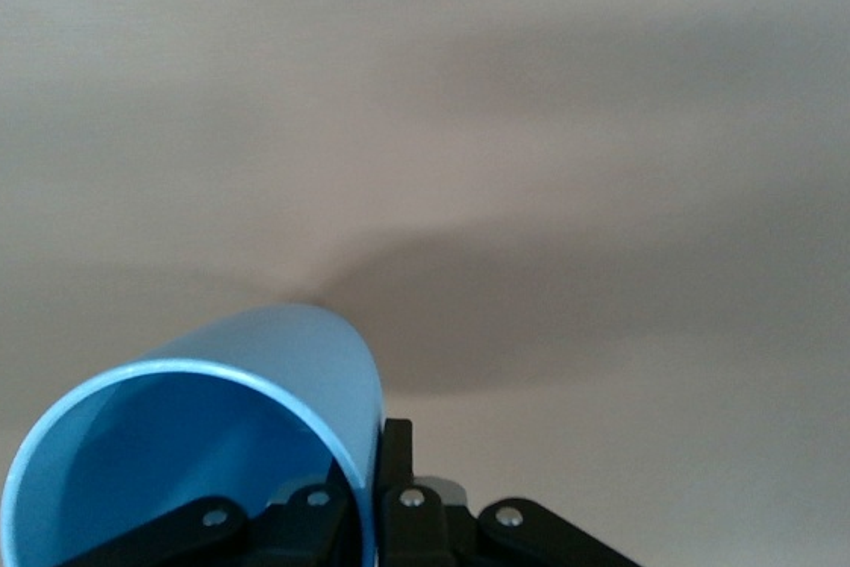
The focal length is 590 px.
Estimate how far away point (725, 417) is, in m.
0.261
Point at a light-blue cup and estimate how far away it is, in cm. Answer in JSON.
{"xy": [243, 410], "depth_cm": 20.5}
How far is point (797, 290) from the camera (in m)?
0.238
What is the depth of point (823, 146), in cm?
21.7
